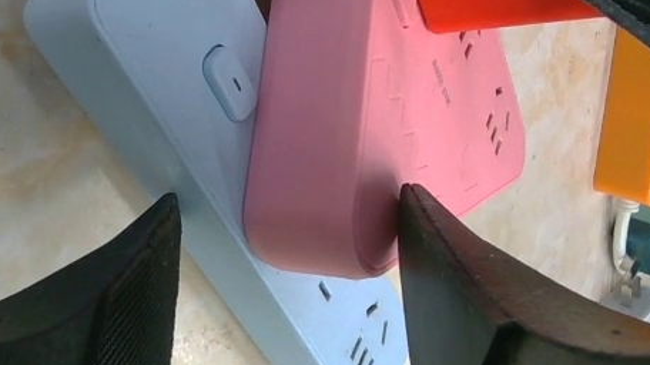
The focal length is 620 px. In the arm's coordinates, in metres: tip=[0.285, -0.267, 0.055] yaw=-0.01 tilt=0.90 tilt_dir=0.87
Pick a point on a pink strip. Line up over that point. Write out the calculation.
Pink strip: pixel (378, 107)
Going straight down, the gripper lands at: (293, 201)
Gap right in the image ≈ 0.010 m
Gap up in the image ≈ 0.024 m
Image right, in the arm's axes = (cos(yaw), sin(yaw)) = (cos(-0.01), sin(-0.01)) = (1.000, -0.010)
Image up, in the arm's axes = (-sin(yaw), cos(yaw)) = (0.010, 1.000)
Move = gap right × image right + gap up × image up = 0.010 × (1.000, -0.010) + 0.024 × (0.010, 1.000) = (0.010, 0.024) m
Goal = tip + move = (0.285, -0.267) + (0.010, 0.024) = (0.295, -0.243) m
Length of the move = √(0.010² + 0.024²) = 0.026 m
Lined up already (within 0.02 m)? 0.026 ≥ 0.02, so no
